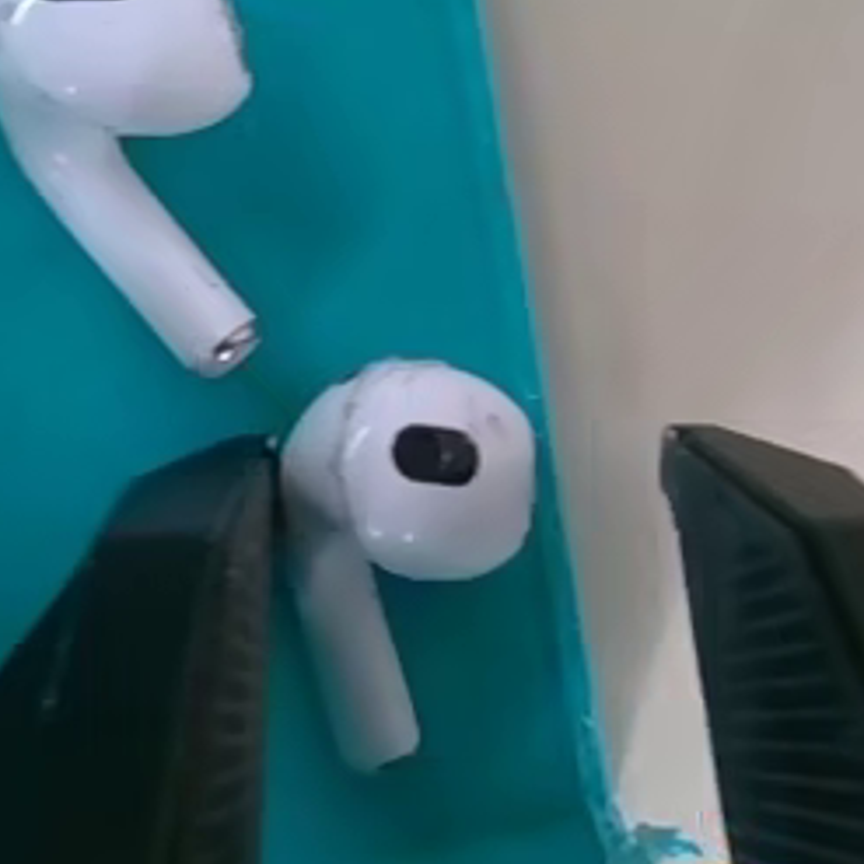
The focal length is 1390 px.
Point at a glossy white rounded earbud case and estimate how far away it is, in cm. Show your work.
Pixel: (411, 466)
Opposite edges: (292, 564), (501, 564)
Apparent size = 501 - 292 = 209 px
Actual size ~ 1.5 cm
Depth = focal length * actual size / apparent size = 1390 * 1.5 / 209 = 10.0 cm
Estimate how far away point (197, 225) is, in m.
0.101
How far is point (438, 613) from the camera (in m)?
0.106
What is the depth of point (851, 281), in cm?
11.1
